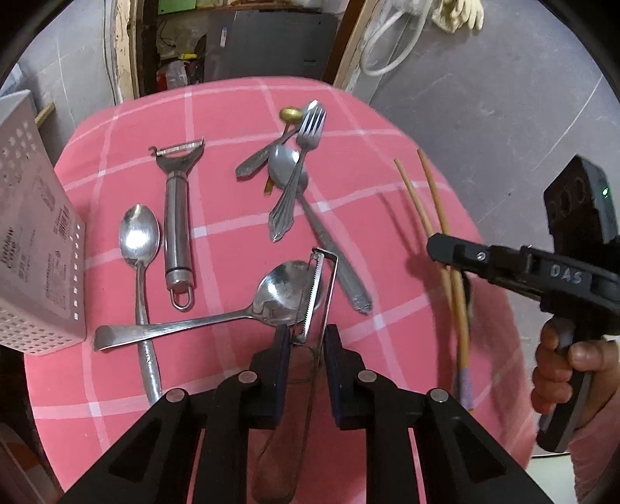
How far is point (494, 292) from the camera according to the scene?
0.198m

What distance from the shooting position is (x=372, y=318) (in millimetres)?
157

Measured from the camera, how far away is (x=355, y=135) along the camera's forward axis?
25.6cm

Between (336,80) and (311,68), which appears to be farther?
(311,68)

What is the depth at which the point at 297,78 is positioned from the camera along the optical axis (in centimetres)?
28.7

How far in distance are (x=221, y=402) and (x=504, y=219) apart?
700 mm

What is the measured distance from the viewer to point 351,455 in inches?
4.35

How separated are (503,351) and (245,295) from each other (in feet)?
0.816

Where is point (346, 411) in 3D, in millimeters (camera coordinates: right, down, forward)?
(13, 46, 67)

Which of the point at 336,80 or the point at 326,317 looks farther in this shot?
the point at 336,80

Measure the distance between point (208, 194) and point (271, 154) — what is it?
2.75 inches

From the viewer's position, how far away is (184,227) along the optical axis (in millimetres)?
152

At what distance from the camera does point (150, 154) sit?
7.20 inches

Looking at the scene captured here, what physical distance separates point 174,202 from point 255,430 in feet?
0.538

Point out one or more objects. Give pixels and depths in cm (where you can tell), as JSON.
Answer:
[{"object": "big steel spoon", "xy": [278, 291], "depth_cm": 14.6}, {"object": "fork", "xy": [307, 135], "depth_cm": 23.5}, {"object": "white perforated utensil holder", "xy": [34, 232]}, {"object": "knife", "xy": [333, 255], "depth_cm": 16.8}, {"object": "chopsticks", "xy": [434, 193]}, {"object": "gold spoon", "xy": [290, 114], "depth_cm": 23.8}]

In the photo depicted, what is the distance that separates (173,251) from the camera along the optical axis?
0.457 feet

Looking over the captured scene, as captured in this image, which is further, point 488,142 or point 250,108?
point 488,142

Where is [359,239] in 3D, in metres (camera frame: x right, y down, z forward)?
(0.041, -0.024, 0.183)
